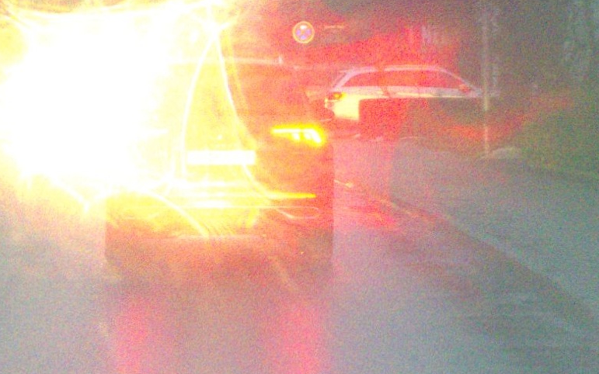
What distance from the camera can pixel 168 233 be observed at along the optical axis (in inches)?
787

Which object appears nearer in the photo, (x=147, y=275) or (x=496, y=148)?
(x=147, y=275)

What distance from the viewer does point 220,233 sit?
19931 mm

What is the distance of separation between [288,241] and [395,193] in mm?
877

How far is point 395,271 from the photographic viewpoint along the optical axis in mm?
20013

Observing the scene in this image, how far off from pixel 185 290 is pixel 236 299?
15.6 inches

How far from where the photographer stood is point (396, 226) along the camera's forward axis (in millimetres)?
19982

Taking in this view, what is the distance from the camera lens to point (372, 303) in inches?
719

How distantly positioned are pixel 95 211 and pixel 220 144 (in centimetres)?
106

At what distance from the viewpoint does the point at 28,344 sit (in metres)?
15.1

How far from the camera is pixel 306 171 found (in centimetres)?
2001

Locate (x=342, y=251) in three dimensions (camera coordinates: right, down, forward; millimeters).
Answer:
(322, 478, 19987)

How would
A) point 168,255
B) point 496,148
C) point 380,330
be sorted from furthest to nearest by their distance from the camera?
point 496,148, point 168,255, point 380,330

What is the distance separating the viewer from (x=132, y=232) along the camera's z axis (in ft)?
65.5

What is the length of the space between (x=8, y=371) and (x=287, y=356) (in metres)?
6.32

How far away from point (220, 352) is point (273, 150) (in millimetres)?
1565

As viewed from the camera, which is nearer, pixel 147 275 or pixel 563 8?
pixel 147 275

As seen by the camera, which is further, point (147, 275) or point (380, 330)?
point (147, 275)

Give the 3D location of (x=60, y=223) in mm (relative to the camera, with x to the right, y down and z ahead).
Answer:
(-1774, 266, 19844)

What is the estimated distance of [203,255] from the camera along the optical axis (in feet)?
65.5

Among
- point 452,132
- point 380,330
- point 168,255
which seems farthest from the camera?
point 452,132

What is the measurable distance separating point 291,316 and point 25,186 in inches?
87.4

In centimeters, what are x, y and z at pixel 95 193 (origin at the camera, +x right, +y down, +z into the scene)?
(-152, 5, 1987)
